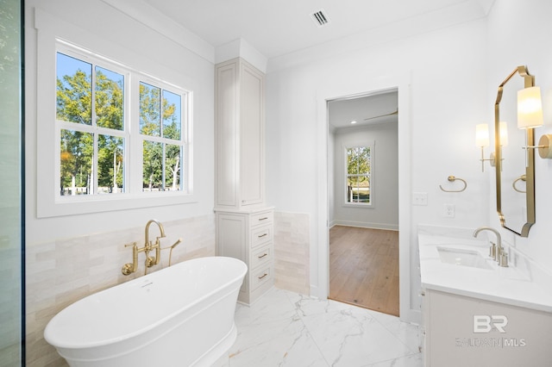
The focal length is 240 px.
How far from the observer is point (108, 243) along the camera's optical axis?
1825 mm

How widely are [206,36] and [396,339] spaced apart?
3364mm

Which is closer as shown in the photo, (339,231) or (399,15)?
(399,15)

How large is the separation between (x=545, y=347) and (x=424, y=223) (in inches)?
49.4

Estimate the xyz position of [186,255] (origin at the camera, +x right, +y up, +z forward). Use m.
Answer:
(-0.91, -0.73, 2.46)

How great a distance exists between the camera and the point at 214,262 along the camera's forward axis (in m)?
2.29

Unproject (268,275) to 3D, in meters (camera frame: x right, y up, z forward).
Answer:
(-0.09, -1.10, 2.88)

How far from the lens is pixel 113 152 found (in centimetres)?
198

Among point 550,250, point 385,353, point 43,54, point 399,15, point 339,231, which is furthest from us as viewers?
point 339,231

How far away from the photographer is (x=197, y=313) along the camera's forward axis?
161cm

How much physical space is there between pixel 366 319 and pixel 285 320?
2.52 ft

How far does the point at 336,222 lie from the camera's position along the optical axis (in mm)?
6758

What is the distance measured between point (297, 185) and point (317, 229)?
56 cm

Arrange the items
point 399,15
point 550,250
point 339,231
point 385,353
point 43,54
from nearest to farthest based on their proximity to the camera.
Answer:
point 550,250 < point 43,54 < point 385,353 < point 399,15 < point 339,231

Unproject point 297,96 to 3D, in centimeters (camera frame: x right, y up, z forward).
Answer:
(25, 102, 283)

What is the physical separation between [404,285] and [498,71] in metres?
1.89

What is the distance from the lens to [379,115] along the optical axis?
5.26 m

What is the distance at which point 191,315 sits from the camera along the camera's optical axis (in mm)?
1567

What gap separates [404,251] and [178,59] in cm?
289

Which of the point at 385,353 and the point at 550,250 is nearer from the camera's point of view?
the point at 550,250

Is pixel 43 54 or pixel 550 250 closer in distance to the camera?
pixel 550 250

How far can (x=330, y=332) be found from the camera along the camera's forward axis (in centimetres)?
210

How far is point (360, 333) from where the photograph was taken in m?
2.07
